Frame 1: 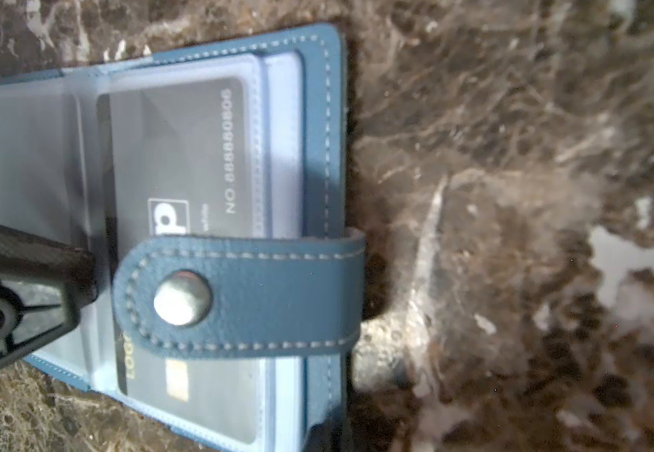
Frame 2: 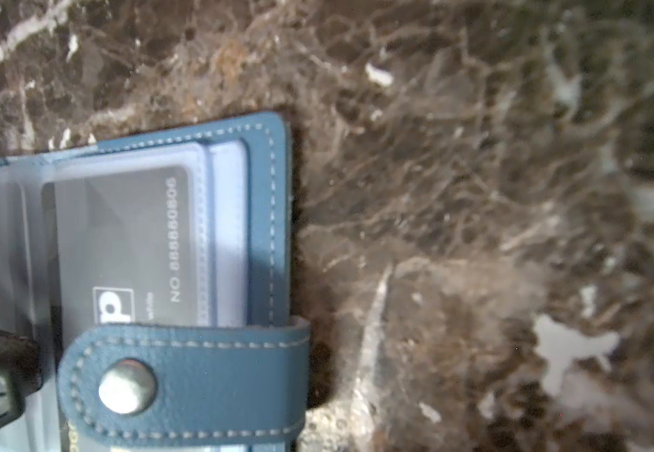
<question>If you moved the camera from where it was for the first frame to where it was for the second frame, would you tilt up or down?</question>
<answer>up</answer>
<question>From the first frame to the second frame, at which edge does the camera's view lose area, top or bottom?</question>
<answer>bottom</answer>
